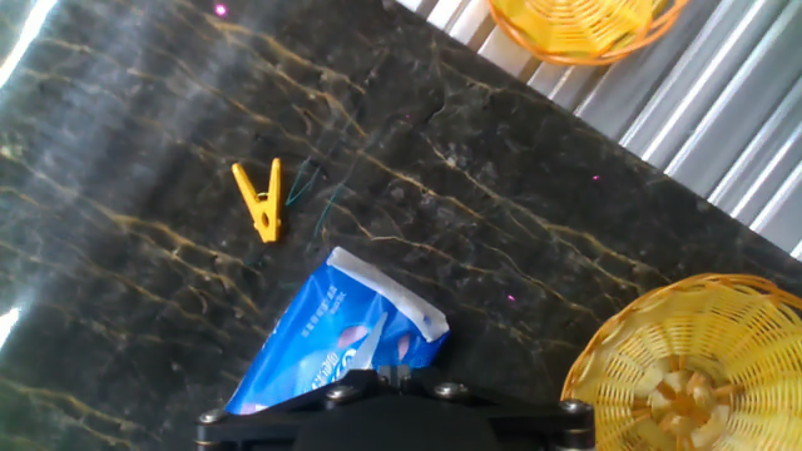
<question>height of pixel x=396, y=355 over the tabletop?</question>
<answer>Measured up from the tabletop, pixel x=396, y=355 is at 3.6 cm.</answer>
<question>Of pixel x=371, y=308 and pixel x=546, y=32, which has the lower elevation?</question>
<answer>Of pixel x=371, y=308 and pixel x=546, y=32, pixel x=546, y=32 is lower.</answer>
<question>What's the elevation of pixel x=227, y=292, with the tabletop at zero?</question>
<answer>Relative to the tabletop, the height of pixel x=227, y=292 is 0.0 cm.</answer>
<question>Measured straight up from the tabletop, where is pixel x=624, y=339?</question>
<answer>Measured up from the tabletop, pixel x=624, y=339 is at 1.9 cm.</answer>
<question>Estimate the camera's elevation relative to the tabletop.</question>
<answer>The lens's height over the tabletop is 38.8 cm.</answer>
